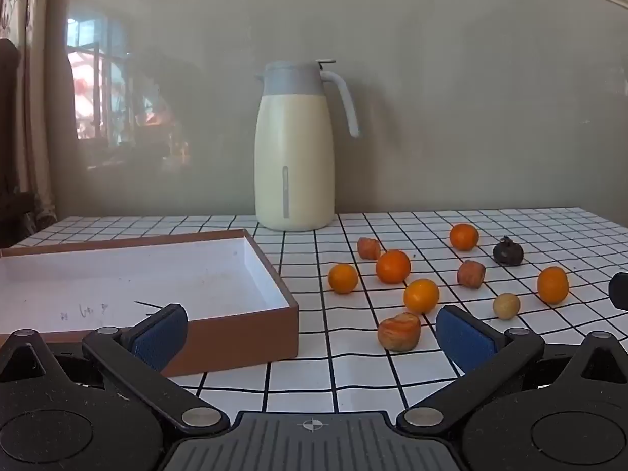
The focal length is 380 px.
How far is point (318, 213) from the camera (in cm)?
62.3
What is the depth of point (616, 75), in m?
0.700
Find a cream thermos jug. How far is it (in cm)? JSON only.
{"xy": [294, 171], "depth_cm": 59.2}
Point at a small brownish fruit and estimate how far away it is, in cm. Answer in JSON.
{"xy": [399, 334], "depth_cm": 29.0}
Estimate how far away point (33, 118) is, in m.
0.647
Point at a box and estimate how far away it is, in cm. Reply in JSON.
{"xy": [66, 290], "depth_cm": 37.5}
